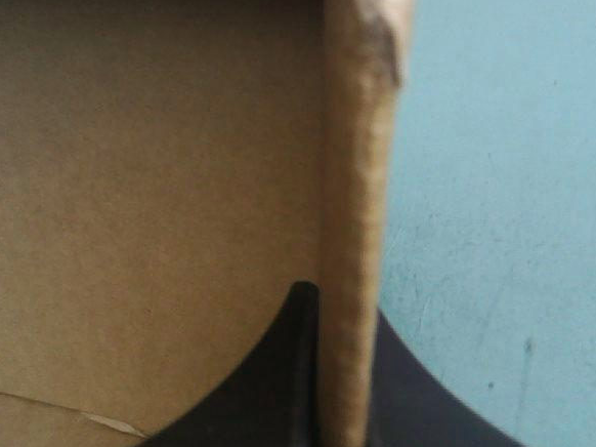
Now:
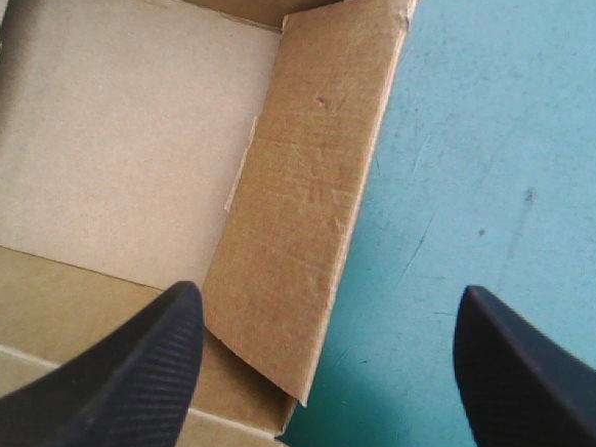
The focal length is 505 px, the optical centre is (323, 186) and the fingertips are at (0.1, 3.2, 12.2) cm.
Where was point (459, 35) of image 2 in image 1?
[442, 210]
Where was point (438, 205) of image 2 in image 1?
[447, 361]
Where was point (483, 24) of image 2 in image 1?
[461, 199]
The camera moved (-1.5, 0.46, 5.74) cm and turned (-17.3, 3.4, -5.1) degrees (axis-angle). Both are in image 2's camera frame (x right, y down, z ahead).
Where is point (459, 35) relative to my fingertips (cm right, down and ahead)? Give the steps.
In image 1: (442, 210)
Lens distortion: small
Without the rotation = (442, 210) rotated by (17.3, -3.4, 5.1) degrees = (418, 65)
Parallax in x = 418 - 459 = -41 px
Pixels from centre = 418 - 323 = 95 px
Depth = (focal length * move right - pixels from centre * move ahead) / parallax = (505 * (-1.5) - 95 * 5.74) / (-41) = (-757.5 - 545.3) / (-41) = -1302.8 / (-41) = 31.8 cm
Right of the camera = (x - centre x) * depth / focal length = (459 - 323) * 31.8 / 505 = 8.6 cm
Down from the camera = (y - centre y) * depth / focal length = (35 - 186) * 31.8 / 505 = -9.5 cm
Offset = (right, down, depth) - fingertips = (8.6, -9.5, 31.8) - (0.1, 3.2, 12.2) = (8.5, -12.7, 19.6) cm
Between the fingers? no
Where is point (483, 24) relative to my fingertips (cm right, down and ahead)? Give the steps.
In image 1: (461, 199)
Lens distortion: small
Without the rotation = (461, 199) rotated by (17.3, -3.4, 5.1) degrees = (439, 55)
Parallax in x = 439 - 483 = -44 px
Pixels from centre = 439 - 323 = 116 px
Depth = (focal length * move right - pixels from centre * move ahead) / parallax = (505 * (-1.5) - 116 * 5.74) / (-44) = (-757.5 - 665.84) / (-44) = -1423.34 / (-44) = 32.3 cm
Right of the camera = (x - centre x) * depth / focal length = (483 - 323) * 32.3 / 505 = 10.2 cm
Down from the camera = (y - centre y) * depth / focal length = (24 - 186) * 32.3 / 505 = -10.4 cm
Offset = (right, down, depth) - fingertips = (10.2, -10.4, 32.3) - (0.1, 3.2, 12.2) = (10.1, -13.6, 20.1) cm
Between the fingers? no
